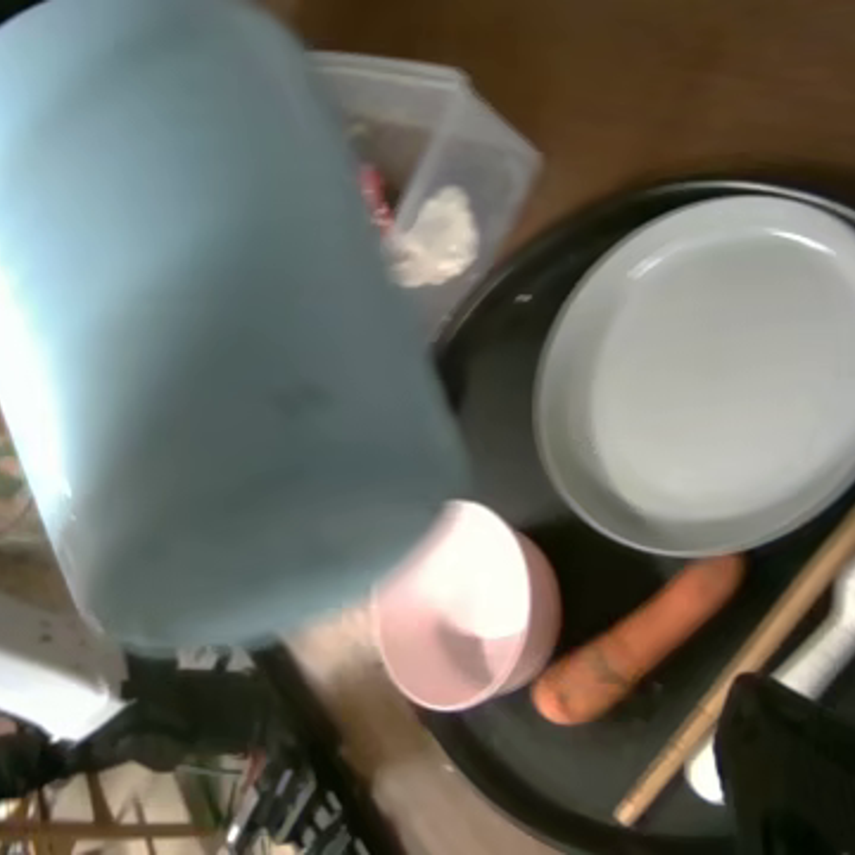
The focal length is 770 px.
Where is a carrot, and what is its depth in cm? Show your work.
Location: (592, 678)
Endpoints: (544, 713), (743, 566)
Span in the image = sqrt((743 - 544)**2 + (713 - 566)**2) = 247 px
True span ~ 12.3 cm
Distance from the camera = focal length * true span / span in the image = 770 * 12.3 / 247 = 38.3 cm
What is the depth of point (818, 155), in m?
0.39
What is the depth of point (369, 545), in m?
0.10
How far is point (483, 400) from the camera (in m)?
0.53
